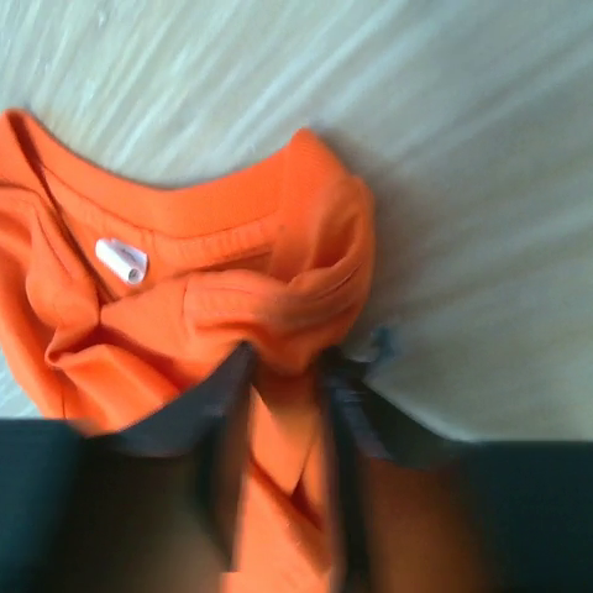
Q: What forward distance along the gripper's pointing direction separates the fingertips from the orange cloth located at [260, 252]? In centimeters, please. Reply in plain English.
A: Around 2.4 cm to go.
Q: Determine the left-right offset of the orange cloth located at [260, 252] from the fingertips. In centimeters, please. Reply in plain English.
A: My estimate is 0.8 cm left.
